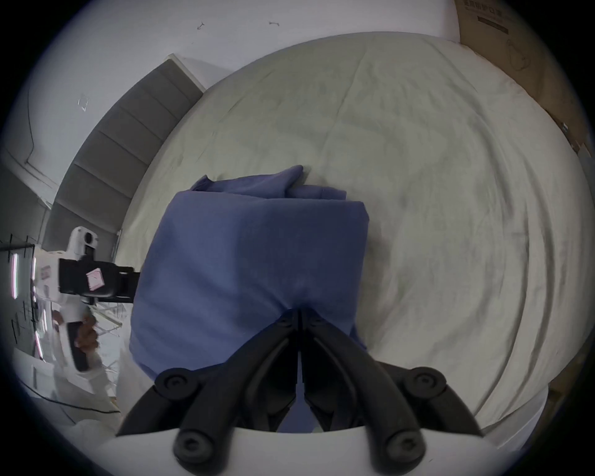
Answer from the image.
What's the range from the camera to the surface at column 290, row 163?
[A] 36.9cm
[B] 8.3cm
[C] 17.5cm
[D] 3.9cm
Answer:
[C]
Depth reading at the surface at column 403, row 247?
[A] 7.0cm
[B] 10.9cm
Answer:
[B]
Is it more than 30cm from the camera to the surface at column 360, row 119?
[A] No
[B] Yes
Answer:
[A]
Could you figure out which of the surface at column 285, row 277 and the surface at column 401, row 126 is farther away?
[A] the surface at column 285, row 277
[B] the surface at column 401, row 126
Answer:
[B]
Tell me the distance from the camera to the surface at column 400, row 167.
[A] 25.0cm
[B] 12.7cm
Answer:
[B]
what depth is the surface at column 303, row 320 at
[A] 5.6cm
[B] 8.7cm
Answer:
[B]
Using depth, how far is the surface at column 400, row 167 from the surface at column 403, row 247?
[A] 7.1cm
[B] 12.8cm
Answer:
[A]
